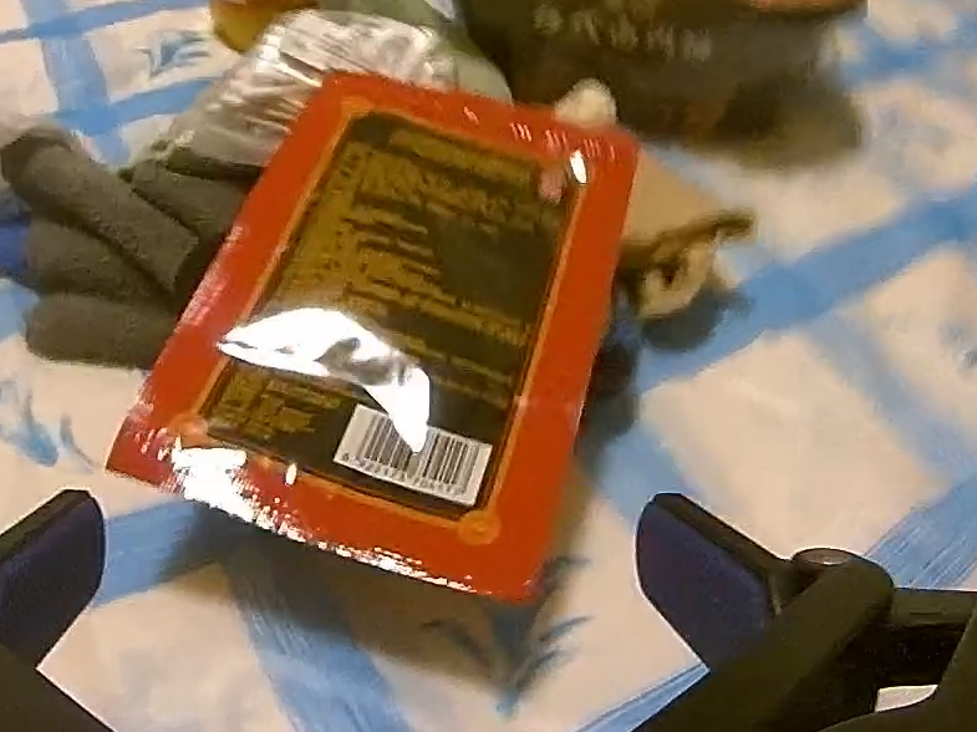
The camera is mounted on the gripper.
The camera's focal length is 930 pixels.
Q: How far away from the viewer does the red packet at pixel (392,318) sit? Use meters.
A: The depth is 0.250 meters.
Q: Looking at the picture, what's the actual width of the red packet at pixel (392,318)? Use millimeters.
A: roughly 109 millimeters
